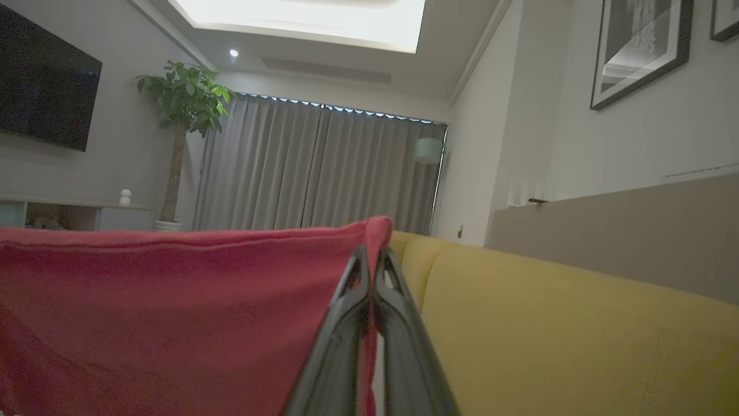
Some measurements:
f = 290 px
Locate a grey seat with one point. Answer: not found
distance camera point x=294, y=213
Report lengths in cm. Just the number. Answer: 342
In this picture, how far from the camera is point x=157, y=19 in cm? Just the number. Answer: 249
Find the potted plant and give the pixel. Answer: x=185, y=97
